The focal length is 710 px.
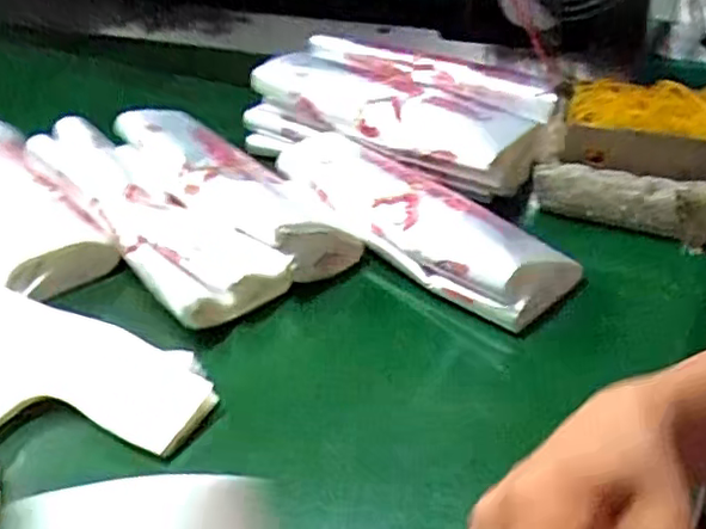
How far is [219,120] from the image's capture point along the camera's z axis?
43.46 inches

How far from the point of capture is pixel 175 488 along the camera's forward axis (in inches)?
9.91

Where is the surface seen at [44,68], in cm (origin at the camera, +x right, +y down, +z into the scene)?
(-47.7, -30.4, 117.8)

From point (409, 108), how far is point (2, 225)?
38.9cm

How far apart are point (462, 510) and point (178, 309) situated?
265mm

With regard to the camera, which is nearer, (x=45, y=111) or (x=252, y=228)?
(x=252, y=228)

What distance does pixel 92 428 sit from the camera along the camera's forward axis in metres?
0.475

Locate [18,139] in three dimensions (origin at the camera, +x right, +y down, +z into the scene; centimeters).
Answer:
(-34.2, -12.7, 77.3)

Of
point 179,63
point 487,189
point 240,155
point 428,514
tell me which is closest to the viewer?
point 428,514

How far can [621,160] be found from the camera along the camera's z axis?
1.990ft

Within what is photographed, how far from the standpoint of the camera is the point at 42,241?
2.144 ft

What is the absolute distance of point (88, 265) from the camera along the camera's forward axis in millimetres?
614

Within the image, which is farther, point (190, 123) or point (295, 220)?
point (190, 123)

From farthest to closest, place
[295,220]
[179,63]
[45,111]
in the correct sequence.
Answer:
[45,111] → [179,63] → [295,220]

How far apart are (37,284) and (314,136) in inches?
11.52

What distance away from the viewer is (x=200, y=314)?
1.787 feet

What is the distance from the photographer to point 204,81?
1.014 m

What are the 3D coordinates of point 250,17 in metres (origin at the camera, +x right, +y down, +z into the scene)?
(-0.119, -0.292, 0.877)

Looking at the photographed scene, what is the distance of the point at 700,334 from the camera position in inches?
24.09

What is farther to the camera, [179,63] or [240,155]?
[179,63]

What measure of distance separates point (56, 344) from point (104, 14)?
597 mm

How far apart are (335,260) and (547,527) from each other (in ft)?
1.287

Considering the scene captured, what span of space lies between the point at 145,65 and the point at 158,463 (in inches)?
29.17
